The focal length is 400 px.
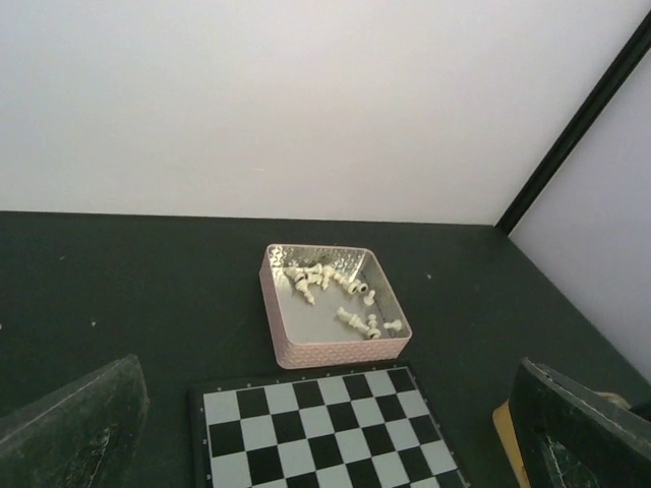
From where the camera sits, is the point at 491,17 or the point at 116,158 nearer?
the point at 116,158

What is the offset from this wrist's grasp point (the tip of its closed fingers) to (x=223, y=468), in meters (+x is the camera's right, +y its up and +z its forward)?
(-0.096, -0.169, 0.265)

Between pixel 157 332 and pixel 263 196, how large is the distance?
0.307 meters

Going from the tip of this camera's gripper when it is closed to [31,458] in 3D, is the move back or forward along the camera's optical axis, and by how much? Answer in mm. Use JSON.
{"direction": "back", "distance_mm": 35}

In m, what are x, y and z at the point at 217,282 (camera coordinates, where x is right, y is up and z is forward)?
(-0.152, -0.049, 0.552)

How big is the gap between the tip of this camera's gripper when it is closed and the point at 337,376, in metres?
0.395

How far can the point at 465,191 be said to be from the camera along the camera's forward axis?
0.858 metres

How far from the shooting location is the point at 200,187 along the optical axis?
2.080ft

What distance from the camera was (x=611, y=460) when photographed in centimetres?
6.2

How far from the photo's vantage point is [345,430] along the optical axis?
0.424 metres

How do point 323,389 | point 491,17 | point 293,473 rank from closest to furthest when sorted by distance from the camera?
1. point 293,473
2. point 323,389
3. point 491,17

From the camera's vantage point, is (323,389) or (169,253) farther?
(169,253)

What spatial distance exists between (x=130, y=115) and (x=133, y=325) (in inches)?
10.88

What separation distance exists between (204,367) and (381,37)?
1.645 ft

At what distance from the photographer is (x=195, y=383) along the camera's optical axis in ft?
1.404

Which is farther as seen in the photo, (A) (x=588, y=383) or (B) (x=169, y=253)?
(A) (x=588, y=383)

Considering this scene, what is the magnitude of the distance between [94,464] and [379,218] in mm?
767

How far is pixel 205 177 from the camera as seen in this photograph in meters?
0.624

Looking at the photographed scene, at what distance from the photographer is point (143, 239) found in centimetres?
57.3

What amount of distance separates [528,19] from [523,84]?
0.116m

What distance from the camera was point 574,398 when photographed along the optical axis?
72 millimetres

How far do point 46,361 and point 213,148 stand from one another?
1.142ft

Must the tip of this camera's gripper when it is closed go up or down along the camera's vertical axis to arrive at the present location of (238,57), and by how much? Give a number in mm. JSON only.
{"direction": "up", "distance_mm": 282}

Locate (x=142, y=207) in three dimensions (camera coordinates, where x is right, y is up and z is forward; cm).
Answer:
(-28.9, 6.1, 62.2)

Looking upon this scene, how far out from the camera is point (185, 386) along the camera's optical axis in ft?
1.389

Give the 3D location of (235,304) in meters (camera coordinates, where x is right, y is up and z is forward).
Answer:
(-0.122, -0.077, 0.531)

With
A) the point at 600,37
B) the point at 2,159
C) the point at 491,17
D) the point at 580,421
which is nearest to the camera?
the point at 580,421
